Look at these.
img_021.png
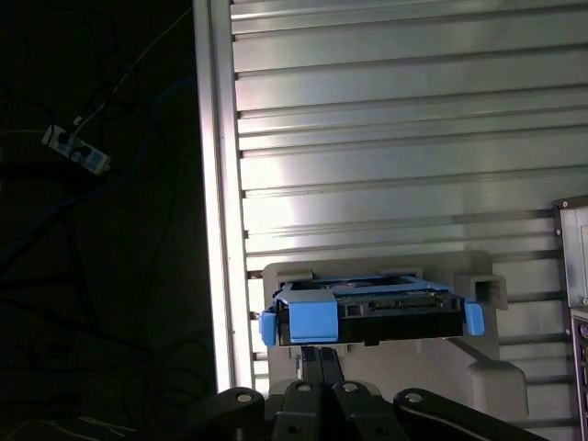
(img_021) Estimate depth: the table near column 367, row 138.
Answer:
approximately 356 mm
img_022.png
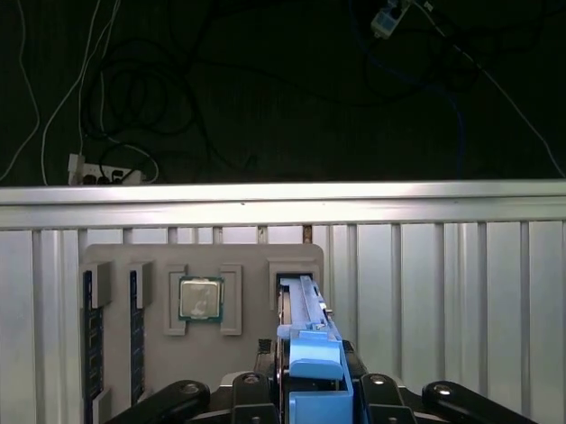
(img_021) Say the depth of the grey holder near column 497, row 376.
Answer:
approximately 203 mm
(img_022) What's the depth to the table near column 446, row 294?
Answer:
approximately 323 mm
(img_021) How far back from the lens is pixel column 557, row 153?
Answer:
approximately 349 mm
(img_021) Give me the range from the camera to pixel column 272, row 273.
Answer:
approximately 348 mm
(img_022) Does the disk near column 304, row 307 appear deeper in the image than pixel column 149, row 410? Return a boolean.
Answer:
true
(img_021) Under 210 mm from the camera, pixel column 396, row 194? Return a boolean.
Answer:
false
